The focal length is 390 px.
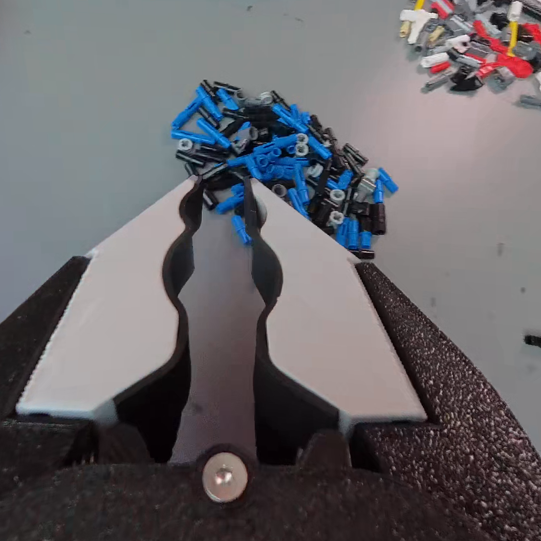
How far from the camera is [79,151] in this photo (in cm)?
19.0

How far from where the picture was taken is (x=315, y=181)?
0.211 metres

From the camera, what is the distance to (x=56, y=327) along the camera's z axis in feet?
0.246

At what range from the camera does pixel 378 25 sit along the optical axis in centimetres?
27.3

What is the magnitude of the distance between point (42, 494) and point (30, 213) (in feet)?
0.528

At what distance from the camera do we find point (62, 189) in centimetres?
18.2

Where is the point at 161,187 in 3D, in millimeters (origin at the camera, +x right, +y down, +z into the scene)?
(-58, -44, 196)

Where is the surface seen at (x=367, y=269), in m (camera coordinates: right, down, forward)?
(0.022, -0.001, 0.098)

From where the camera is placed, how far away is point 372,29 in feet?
0.887

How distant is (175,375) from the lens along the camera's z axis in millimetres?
72

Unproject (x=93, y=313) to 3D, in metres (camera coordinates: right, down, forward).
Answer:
(-0.037, 0.008, 0.079)

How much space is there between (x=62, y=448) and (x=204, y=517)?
0.024m

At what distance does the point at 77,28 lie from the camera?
213mm

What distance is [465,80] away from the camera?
0.863ft
